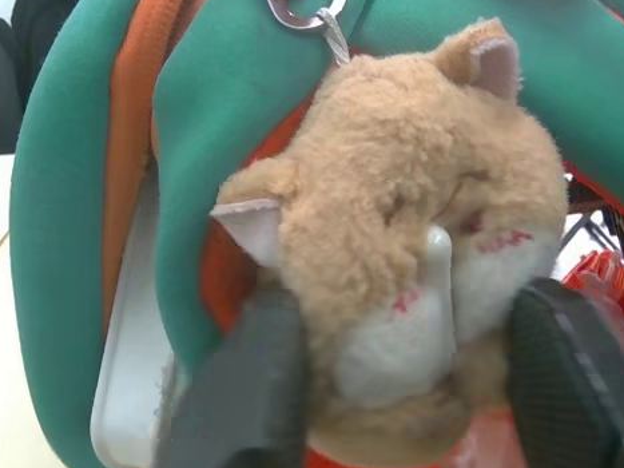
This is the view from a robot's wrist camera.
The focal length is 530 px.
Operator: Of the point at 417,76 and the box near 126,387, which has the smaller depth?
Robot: The point at 417,76.
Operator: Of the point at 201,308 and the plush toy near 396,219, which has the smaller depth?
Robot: The plush toy near 396,219.
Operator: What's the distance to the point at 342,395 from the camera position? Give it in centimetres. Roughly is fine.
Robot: 8 cm.
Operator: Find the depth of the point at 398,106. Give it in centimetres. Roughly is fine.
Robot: 8 cm.
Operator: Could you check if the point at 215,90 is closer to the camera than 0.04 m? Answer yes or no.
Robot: No.
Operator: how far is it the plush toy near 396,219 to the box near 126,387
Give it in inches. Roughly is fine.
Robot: 3 in.
